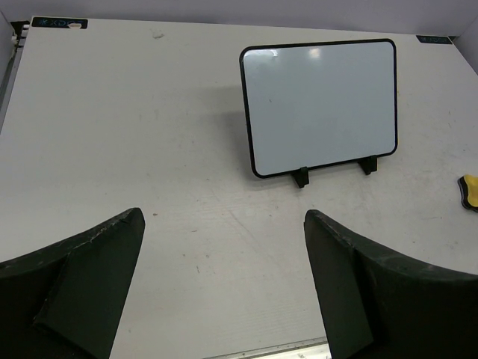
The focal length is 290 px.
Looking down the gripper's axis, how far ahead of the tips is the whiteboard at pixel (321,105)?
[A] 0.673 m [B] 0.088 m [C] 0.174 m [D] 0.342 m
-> [D]
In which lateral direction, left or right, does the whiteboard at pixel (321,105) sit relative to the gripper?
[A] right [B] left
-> [A]
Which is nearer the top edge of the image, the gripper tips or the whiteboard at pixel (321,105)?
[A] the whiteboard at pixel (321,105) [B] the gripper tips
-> [A]
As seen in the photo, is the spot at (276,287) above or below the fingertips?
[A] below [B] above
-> [A]
